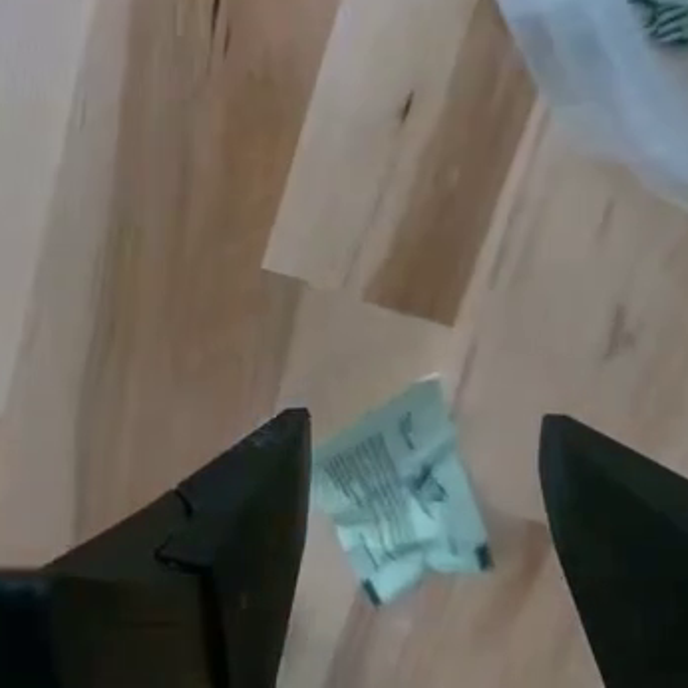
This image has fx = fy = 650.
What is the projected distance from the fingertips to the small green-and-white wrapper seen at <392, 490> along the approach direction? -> 3.9 cm
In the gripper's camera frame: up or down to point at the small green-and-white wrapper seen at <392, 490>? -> down
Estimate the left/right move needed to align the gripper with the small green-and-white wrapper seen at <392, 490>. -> left by 0.6 cm
